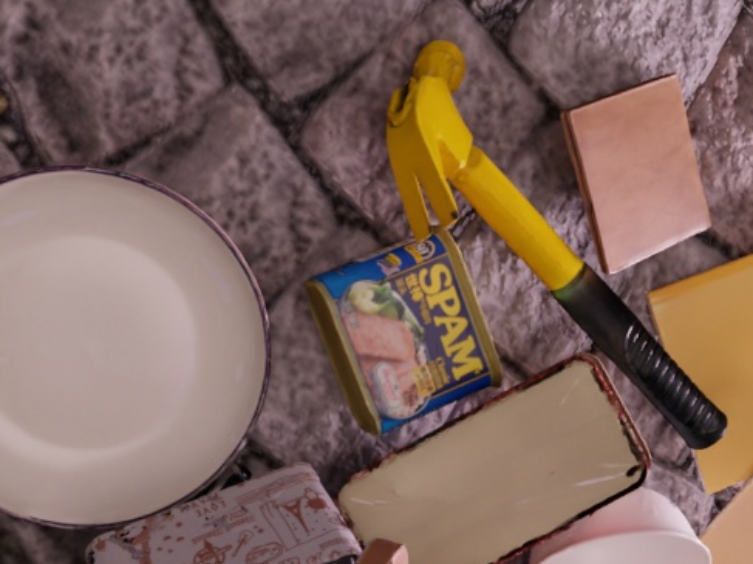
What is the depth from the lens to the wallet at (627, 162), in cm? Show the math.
Opposite edges: (616, 93), (659, 253)
Physical span across the line of sight ~ 10.1 cm
Apparent span = sqrt((659 - 616)**2 + (253 - 93)**2) = 166 px
Focal length ~ 1420 px
Distance = focal length * physical span / apparent span = 1420 * 10.1 / 166 = 86.4 cm
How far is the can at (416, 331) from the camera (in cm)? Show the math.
Opposite edges: (374, 254), (436, 410)
Physical span across the line of sight ~ 9.7 cm
Apparent span = sqrt((436 - 374)**2 + (410 - 254)**2) = 168 px
Distance = focal length * physical span / apparent span = 1420 * 9.7 / 168 = 82.0 cm
